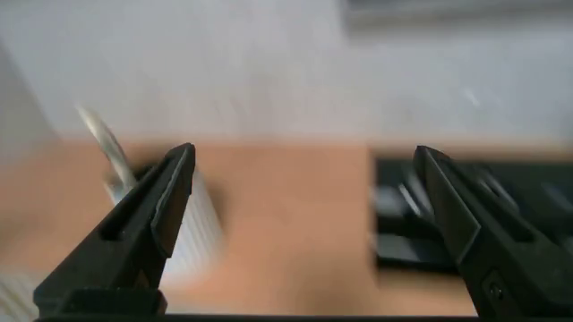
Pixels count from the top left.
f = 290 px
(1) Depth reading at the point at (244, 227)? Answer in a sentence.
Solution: Its depth is about 56 cm.
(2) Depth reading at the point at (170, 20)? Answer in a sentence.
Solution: Its depth is about 83 cm.
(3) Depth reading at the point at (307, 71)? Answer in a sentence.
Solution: Its depth is about 82 cm.
